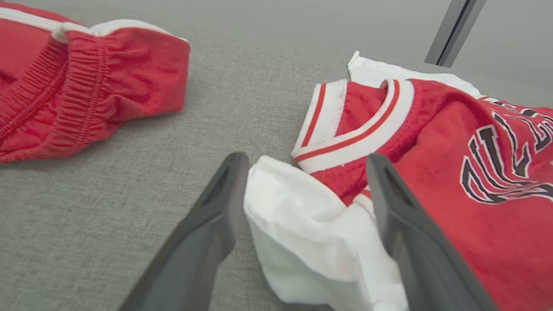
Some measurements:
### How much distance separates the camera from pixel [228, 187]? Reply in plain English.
From the look of it, pixel [228, 187] is 0.089 m from the camera.

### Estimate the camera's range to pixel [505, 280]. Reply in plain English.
From the viewpoint of this photo, pixel [505, 280] is 0.135 m away.

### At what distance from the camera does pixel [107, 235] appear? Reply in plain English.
In this image, the depth of pixel [107, 235] is roughly 0.162 m.

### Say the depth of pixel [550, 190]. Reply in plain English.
The camera's distance to pixel [550, 190] comes out to 0.154 m.

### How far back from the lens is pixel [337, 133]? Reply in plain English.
The range from the camera to pixel [337, 133] is 0.197 m.

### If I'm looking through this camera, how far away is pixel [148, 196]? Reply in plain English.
Pixel [148, 196] has a depth from the camera of 0.179 m.

